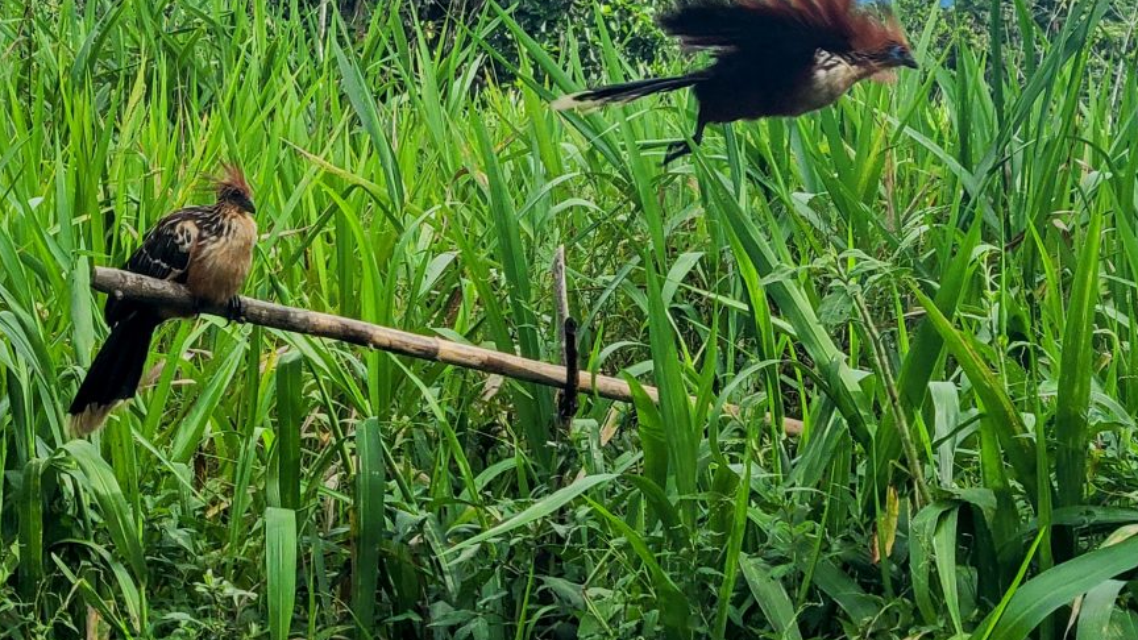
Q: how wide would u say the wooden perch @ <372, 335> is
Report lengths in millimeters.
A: 38 mm
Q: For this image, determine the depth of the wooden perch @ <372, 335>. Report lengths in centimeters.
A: 311.1 cm
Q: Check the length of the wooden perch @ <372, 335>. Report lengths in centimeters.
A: 125.0 cm
